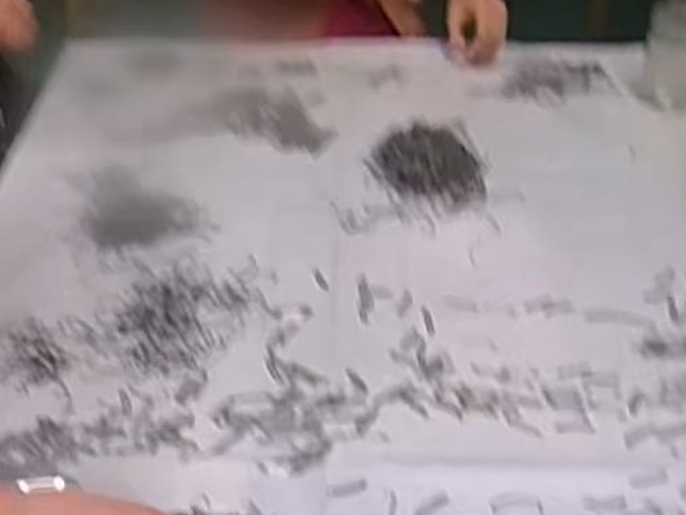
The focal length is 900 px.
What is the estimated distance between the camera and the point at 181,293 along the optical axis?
35.06 inches

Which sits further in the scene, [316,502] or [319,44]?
[319,44]

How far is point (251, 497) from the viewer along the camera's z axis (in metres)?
0.687

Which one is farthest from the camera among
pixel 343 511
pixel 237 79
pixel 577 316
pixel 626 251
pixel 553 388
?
pixel 237 79

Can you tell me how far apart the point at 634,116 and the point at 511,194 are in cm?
24.9

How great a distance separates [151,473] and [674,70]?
0.875m

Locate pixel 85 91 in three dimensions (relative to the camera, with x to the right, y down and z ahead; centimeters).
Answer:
(-35.7, -22.7, 126.2)

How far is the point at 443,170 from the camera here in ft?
3.473

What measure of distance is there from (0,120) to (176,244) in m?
0.361

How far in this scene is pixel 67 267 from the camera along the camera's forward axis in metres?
0.911

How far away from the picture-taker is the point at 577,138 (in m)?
1.152

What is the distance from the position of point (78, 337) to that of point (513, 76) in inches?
28.98

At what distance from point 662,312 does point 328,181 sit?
396mm

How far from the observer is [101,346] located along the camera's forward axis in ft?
2.699

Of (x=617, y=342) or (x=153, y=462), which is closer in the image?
(x=153, y=462)

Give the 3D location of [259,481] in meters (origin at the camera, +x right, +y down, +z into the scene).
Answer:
(-0.066, 0.178, 0.702)

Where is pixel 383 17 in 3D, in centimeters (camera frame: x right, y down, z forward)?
(6.3, -38.3, 150.8)

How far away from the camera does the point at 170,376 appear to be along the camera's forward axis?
797 mm

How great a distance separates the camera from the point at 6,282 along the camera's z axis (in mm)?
891

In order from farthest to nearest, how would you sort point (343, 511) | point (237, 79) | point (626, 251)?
point (237, 79) → point (626, 251) → point (343, 511)

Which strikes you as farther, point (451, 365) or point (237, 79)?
point (237, 79)

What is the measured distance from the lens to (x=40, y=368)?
79.5 centimetres

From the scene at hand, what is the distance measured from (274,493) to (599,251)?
0.469 meters
